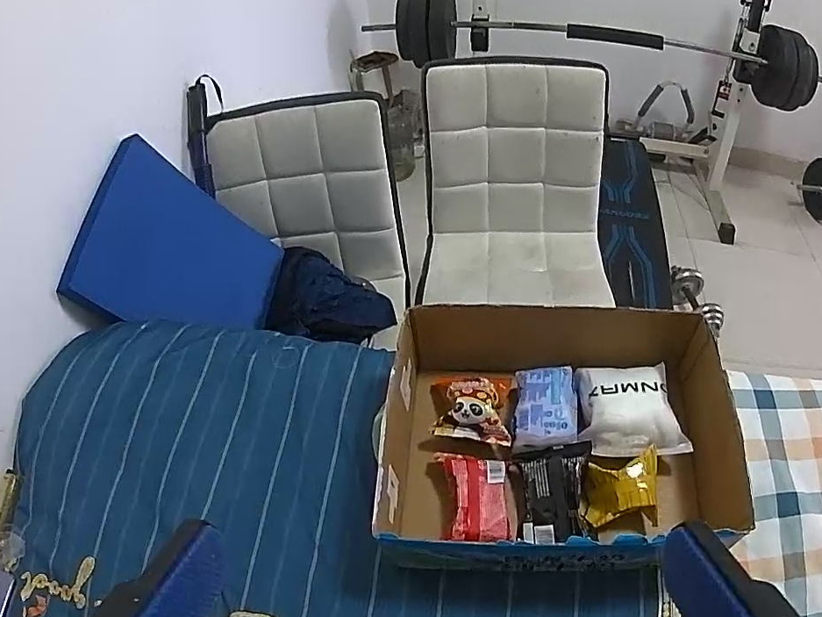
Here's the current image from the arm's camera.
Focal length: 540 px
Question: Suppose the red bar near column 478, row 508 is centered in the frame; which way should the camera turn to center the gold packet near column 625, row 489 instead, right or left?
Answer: right

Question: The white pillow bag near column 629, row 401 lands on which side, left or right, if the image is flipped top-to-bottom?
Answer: right

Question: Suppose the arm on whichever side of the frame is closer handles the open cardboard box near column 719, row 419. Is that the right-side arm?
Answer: yes

